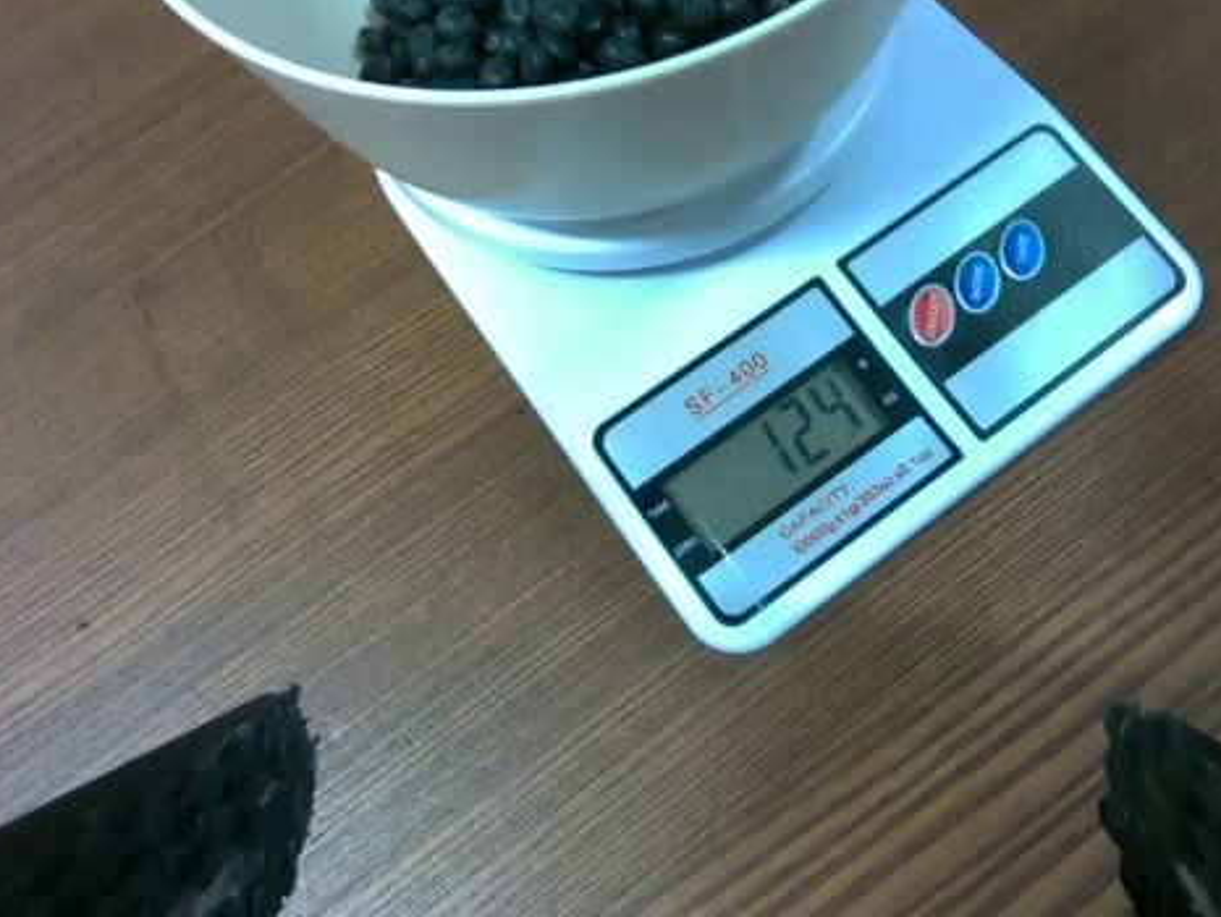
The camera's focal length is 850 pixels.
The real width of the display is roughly 2.1 cm.
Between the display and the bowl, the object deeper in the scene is the display.
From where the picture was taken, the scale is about 20.2 cm away.
